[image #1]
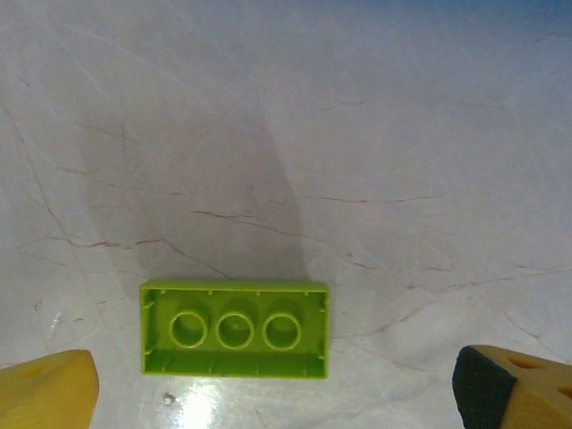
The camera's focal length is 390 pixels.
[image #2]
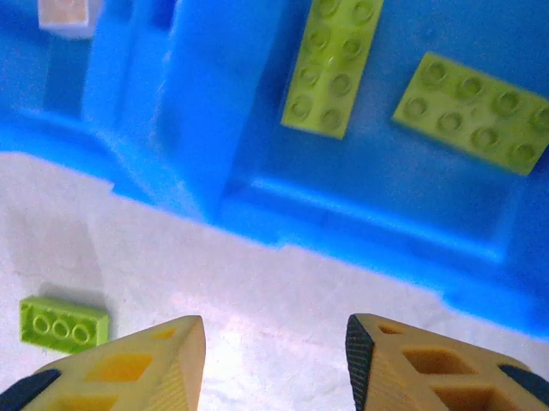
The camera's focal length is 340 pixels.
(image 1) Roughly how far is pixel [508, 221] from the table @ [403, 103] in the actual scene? 56 mm
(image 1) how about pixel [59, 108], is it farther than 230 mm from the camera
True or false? False
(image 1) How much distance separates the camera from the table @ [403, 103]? 139 mm
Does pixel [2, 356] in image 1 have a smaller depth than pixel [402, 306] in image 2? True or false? True
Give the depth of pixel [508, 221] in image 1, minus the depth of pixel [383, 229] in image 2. -30 mm
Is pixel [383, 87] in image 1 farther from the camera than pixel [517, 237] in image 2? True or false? False
